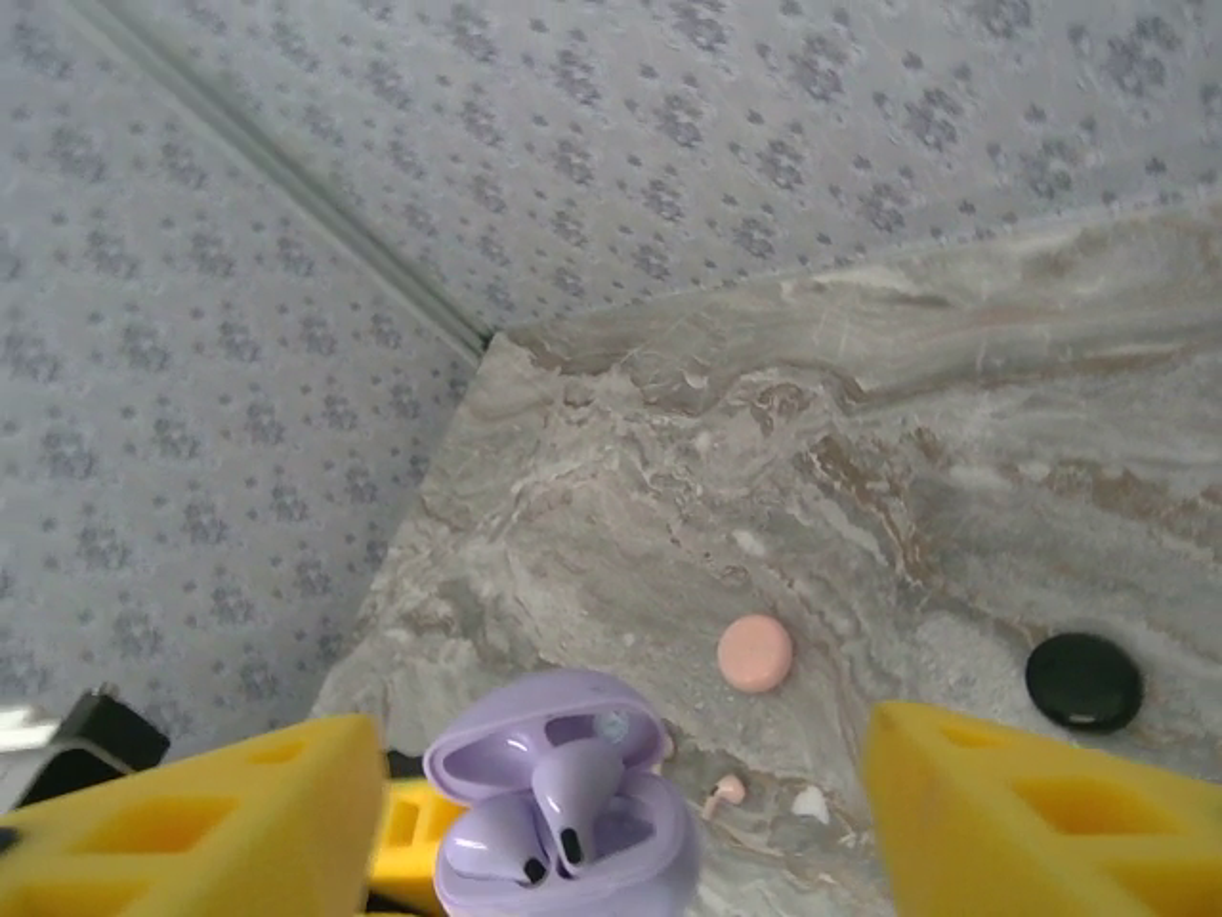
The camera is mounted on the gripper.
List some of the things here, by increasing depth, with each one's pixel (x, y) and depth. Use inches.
- purple earbud case: [648, 862], 5.0 in
- purple wireless earbud: [497, 839], 5.1 in
- purple wireless earbud: [573, 784], 5.1 in
- small white object: [812, 801], 16.4 in
- small white object: [728, 789], 17.3 in

